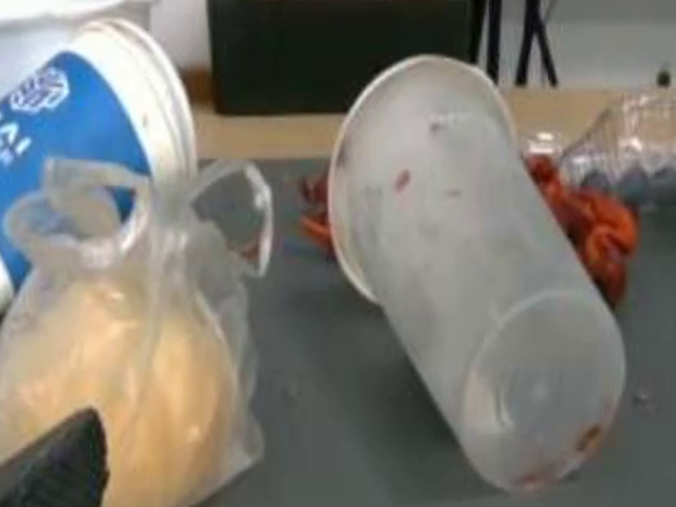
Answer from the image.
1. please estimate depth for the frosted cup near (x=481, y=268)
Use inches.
Looks like 10.0 inches.
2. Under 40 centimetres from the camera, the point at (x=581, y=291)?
Yes
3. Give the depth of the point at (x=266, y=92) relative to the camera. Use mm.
I'd estimate 709 millimetres.
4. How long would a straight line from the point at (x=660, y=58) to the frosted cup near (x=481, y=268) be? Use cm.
285.7 centimetres or so.
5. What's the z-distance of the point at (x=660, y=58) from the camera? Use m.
Maybe 2.841 metres.
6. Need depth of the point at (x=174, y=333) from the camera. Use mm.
Estimated at 239 millimetres.
